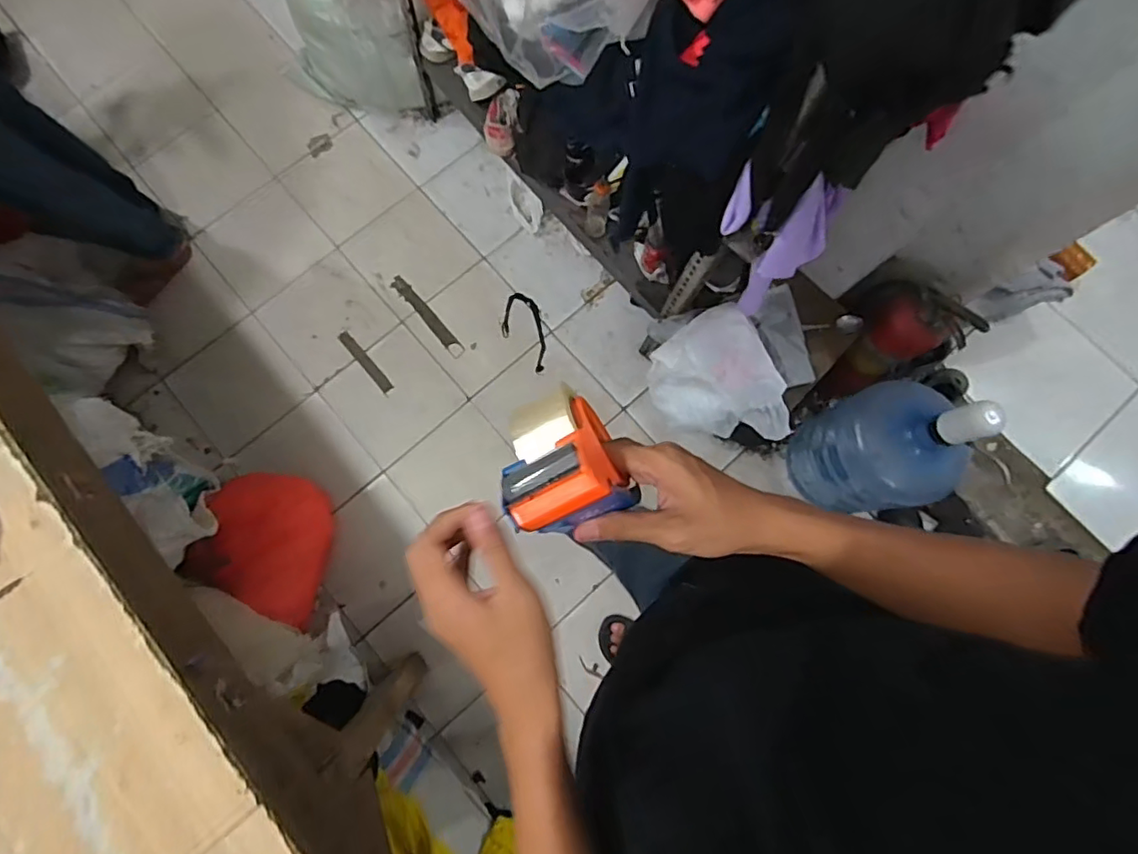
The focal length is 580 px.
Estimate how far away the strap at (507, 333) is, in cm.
168.1
